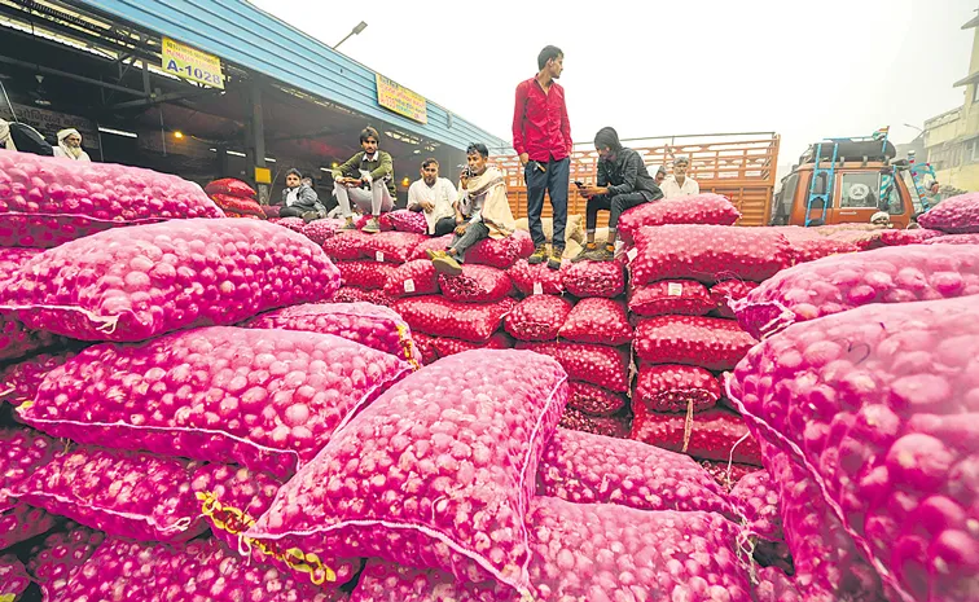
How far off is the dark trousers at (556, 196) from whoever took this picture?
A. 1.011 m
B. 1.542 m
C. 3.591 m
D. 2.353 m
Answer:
C
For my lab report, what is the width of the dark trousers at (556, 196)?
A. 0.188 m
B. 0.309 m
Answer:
B
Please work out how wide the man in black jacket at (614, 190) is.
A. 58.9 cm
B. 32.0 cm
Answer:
A
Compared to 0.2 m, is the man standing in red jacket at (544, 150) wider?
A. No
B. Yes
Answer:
B
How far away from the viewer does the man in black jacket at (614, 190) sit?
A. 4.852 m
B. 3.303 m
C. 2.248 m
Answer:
B
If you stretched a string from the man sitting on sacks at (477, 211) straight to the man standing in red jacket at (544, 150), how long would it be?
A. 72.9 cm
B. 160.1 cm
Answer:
A
